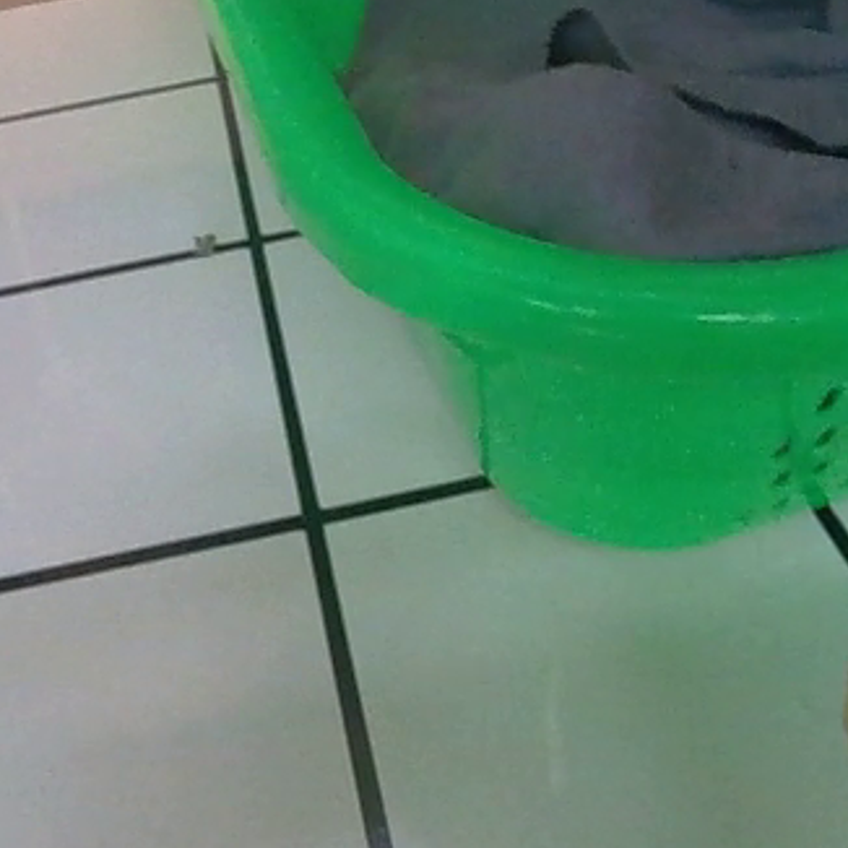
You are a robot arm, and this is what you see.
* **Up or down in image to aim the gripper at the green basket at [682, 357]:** up
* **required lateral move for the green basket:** right
